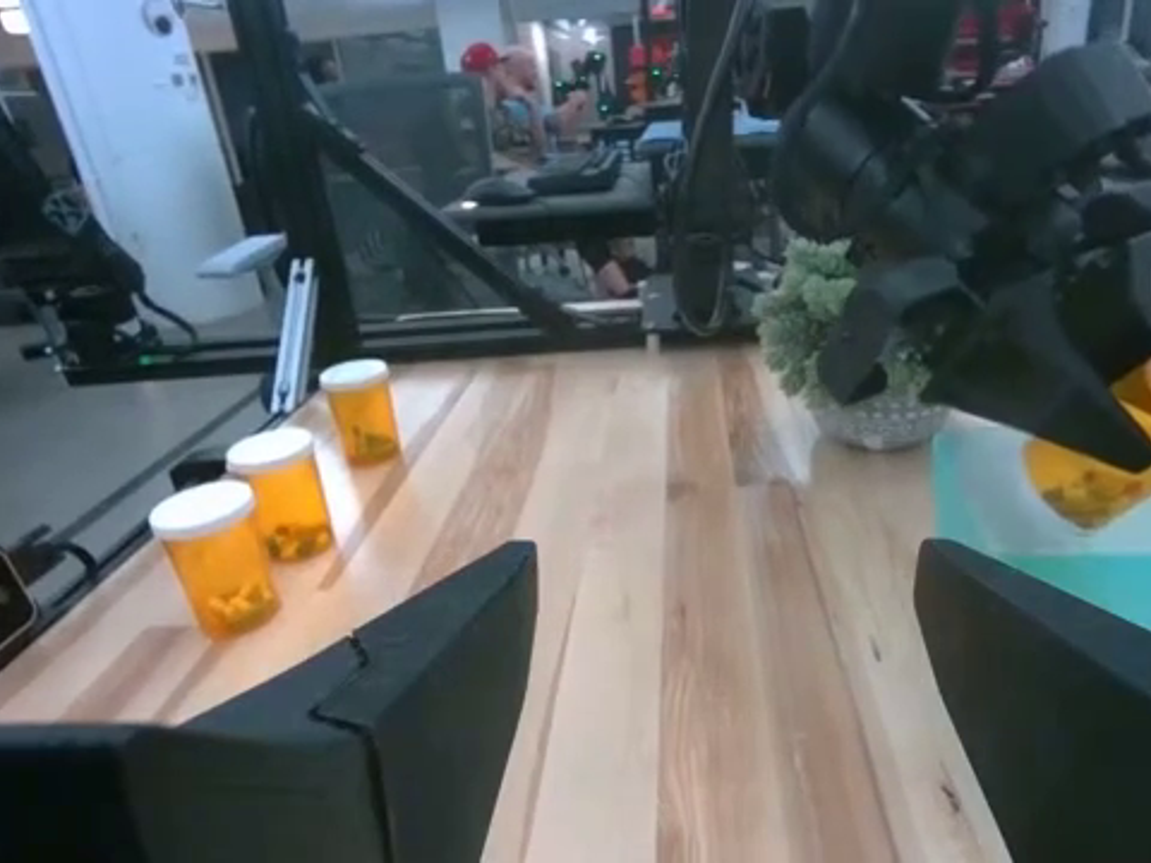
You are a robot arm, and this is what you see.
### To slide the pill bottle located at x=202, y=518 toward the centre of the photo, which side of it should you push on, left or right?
Left.

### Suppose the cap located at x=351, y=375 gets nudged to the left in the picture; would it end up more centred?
No.

